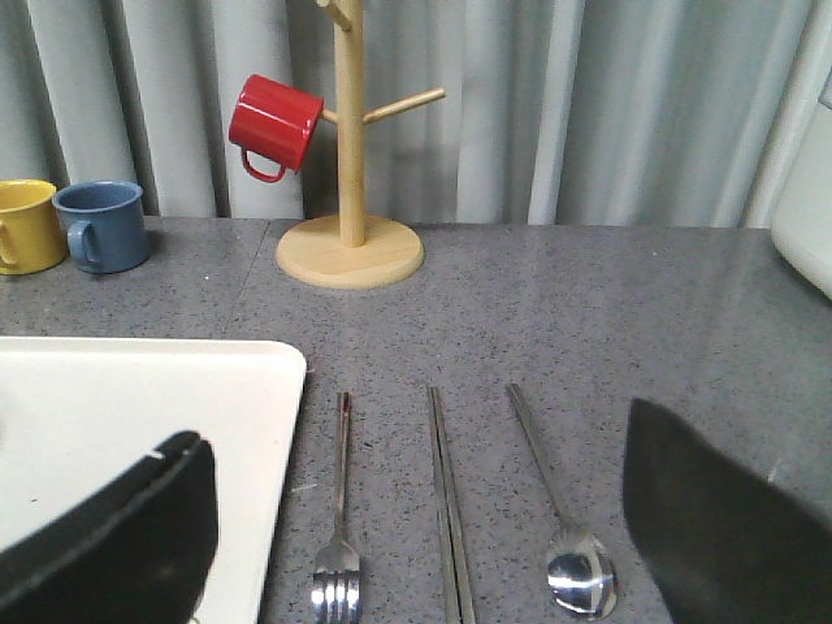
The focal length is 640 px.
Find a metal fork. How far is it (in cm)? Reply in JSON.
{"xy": [336, 577], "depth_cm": 33.9}
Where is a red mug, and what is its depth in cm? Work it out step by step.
Pixel: (276, 116)
Edges: (232, 117), (306, 145)
Apparent size = sqrt((306 - 232)^2 + (145 - 117)^2) = 79 px
Real size: about 6.9 cm
Depth = focal length * real size / apparent size = 640 * 6.9 / 79 = 55.9 cm
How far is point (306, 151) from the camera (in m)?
0.579
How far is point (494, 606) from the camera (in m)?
0.330
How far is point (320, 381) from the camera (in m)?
0.479
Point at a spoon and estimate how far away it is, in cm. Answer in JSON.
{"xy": [581, 579], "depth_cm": 34.1}
